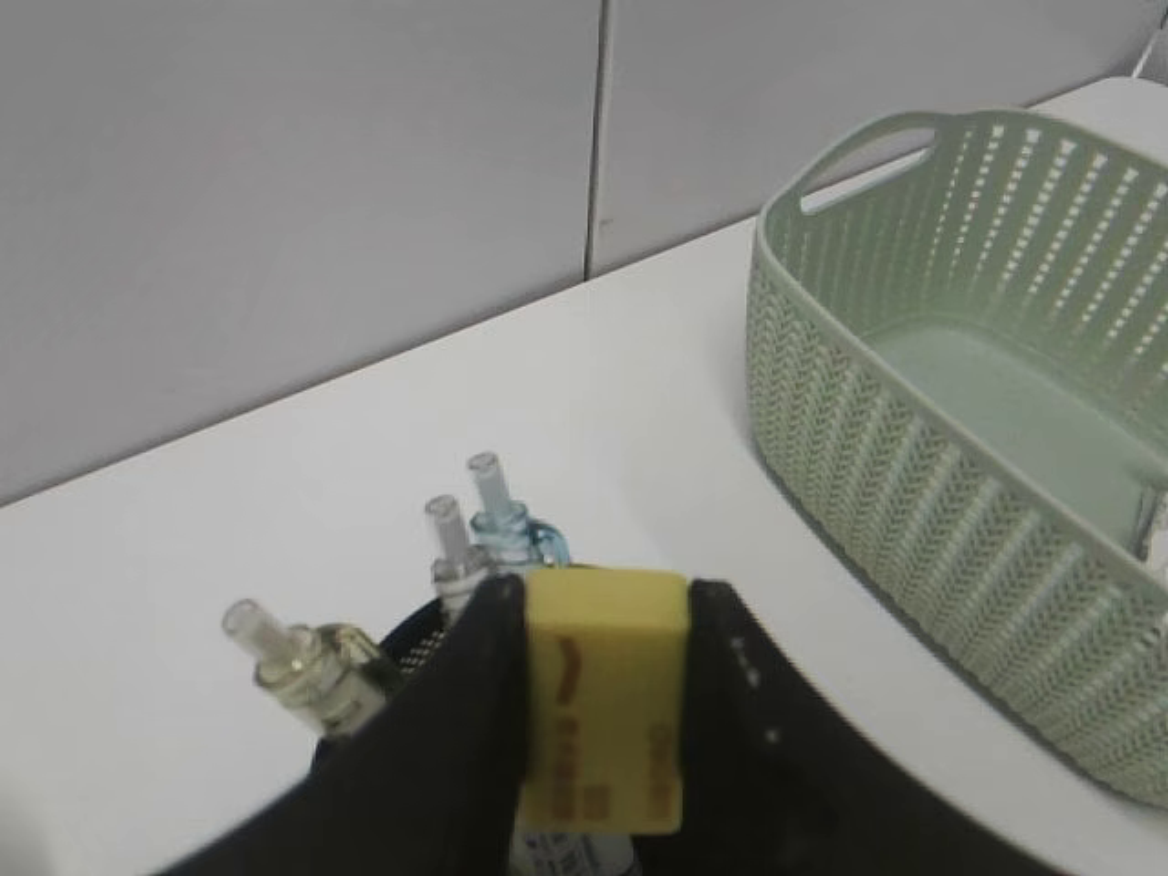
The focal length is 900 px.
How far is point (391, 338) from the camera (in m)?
0.347
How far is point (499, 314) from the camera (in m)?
0.376
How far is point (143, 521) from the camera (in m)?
0.291
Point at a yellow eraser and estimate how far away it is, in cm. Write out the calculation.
Location: (606, 628)
Edge pixels: (602, 830), (608, 569)
Size in the image = sqrt((608 - 602)^2 + (830 - 569)^2) = 261 px
Physical size ≈ 3.1 cm
Depth = focal length * physical size / size in the image = 900 * 3.1 / 261 = 10.7 cm
